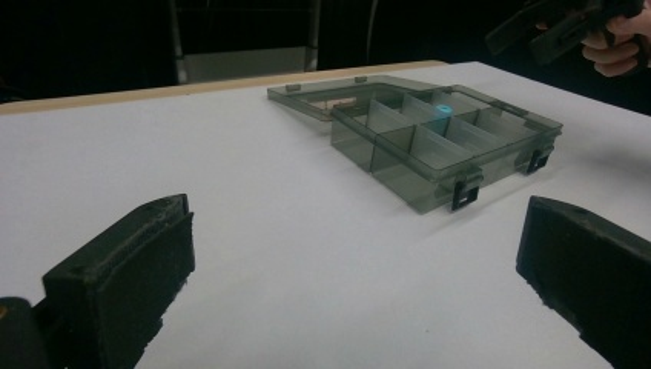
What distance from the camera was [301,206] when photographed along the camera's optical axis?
0.254 metres

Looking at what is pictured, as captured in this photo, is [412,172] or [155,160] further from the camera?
[155,160]

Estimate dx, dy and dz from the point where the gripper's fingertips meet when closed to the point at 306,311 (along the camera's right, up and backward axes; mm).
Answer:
(-20, -61, -68)

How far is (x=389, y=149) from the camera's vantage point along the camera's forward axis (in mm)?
261

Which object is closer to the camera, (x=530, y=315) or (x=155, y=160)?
(x=530, y=315)

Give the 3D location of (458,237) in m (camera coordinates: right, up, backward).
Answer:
(0.096, -0.038, -0.242)

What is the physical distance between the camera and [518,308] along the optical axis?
7.70 inches

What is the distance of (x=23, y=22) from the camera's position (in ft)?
3.570

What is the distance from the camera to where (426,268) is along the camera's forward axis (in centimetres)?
21.5

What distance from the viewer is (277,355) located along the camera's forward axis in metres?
0.160

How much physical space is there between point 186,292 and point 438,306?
0.143 meters

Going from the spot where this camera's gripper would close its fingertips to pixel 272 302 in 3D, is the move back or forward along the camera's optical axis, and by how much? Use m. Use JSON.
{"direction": "forward", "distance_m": 0.071}

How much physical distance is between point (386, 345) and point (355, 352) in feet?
0.056

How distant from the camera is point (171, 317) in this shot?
17.0 cm

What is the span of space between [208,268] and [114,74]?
1.349 meters

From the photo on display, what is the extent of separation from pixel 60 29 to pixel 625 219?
1.537 m

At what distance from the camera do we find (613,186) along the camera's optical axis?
1.058ft

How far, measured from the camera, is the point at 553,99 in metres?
0.526

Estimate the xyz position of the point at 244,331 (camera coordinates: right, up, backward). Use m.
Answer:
(-0.041, -0.074, -0.169)

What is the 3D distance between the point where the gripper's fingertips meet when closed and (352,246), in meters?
0.117

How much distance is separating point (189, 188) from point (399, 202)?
6.58 inches

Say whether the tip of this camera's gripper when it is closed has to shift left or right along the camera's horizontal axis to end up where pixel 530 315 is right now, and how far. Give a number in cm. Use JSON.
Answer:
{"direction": "right", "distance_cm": 10.9}

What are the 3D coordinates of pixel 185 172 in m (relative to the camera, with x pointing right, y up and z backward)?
(-0.117, 0.010, -0.277)

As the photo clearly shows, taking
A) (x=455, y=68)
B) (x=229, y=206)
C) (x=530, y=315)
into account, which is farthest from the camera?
(x=455, y=68)

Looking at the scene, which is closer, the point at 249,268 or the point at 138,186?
the point at 249,268

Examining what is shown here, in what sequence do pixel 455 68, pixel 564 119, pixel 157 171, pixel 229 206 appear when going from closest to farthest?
pixel 229 206
pixel 157 171
pixel 564 119
pixel 455 68

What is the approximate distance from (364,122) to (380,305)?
0.686 ft
